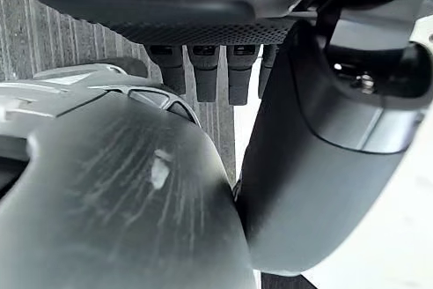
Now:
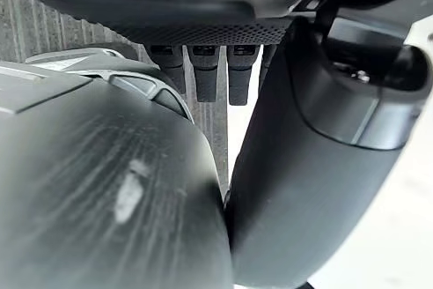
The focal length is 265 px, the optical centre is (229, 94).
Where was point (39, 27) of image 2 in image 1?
[54, 44]
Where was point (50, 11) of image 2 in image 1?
[65, 29]
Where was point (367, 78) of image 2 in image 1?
on the gripper
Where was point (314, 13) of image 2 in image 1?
on the gripper
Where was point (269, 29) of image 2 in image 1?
on the gripper
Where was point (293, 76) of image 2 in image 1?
on the gripper
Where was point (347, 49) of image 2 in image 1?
on the gripper
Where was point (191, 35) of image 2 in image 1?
on the gripper
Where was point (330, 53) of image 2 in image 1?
on the gripper
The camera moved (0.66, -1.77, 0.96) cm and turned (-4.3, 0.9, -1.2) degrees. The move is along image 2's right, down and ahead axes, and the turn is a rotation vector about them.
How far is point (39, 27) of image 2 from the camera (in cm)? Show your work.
Same point in image 1: (54, 44)
Lens distortion: small
With the camera's turn undone = (54, 44) rotated by (4.3, -0.9, 1.2) degrees = (46, 19)
Shift in y = 19 - 27 = -8 px, too small to triangulate
Estimated depth: about 44.6 cm
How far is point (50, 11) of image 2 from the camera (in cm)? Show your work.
Same point in image 1: (65, 29)
Lens distortion: small
With the camera's turn undone = (65, 29) rotated by (4.3, -0.9, 1.2) degrees = (57, 3)
Shift in y = 3 - 11 = -8 px, too small to triangulate
Estimated depth: about 44.8 cm
